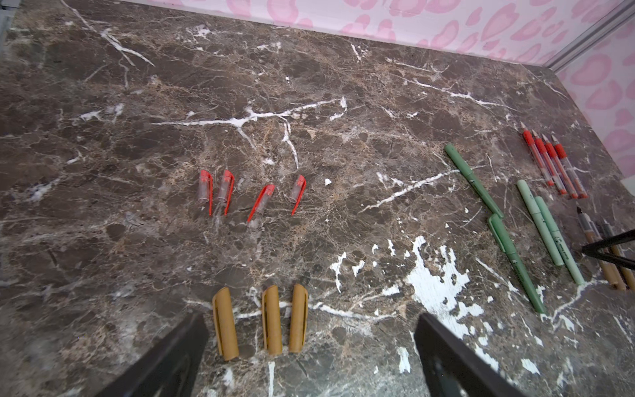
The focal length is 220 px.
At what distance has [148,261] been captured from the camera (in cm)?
21.4

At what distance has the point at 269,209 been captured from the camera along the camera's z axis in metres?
0.269

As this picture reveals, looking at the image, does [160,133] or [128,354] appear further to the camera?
[160,133]

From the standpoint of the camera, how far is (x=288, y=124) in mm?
321

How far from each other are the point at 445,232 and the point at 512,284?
0.120 m

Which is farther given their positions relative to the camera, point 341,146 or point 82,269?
point 341,146

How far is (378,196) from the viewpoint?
0.322m

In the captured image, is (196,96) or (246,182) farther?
(196,96)

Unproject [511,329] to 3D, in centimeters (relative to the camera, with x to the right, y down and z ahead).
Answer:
(25.7, 16.3, 30.9)

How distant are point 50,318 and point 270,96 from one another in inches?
12.63

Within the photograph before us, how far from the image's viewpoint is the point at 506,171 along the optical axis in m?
0.427

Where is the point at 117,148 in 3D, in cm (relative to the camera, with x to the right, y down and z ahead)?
(-22.5, -5.2, 24.2)

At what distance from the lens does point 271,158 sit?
0.294 m

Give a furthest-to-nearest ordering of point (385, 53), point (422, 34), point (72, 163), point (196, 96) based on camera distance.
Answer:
point (422, 34) → point (385, 53) → point (196, 96) → point (72, 163)

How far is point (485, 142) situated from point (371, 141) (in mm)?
251

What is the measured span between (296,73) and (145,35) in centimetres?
21.7

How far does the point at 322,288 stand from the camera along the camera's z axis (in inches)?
10.05

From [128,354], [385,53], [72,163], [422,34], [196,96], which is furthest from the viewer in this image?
[422,34]

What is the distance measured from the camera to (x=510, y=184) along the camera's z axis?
1.363ft

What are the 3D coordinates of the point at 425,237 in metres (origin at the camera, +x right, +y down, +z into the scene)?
(0.151, 0.051, 0.321)

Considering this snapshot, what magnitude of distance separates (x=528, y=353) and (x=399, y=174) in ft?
0.895

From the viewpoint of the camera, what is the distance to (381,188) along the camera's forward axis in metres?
0.329

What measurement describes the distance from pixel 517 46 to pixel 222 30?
720mm
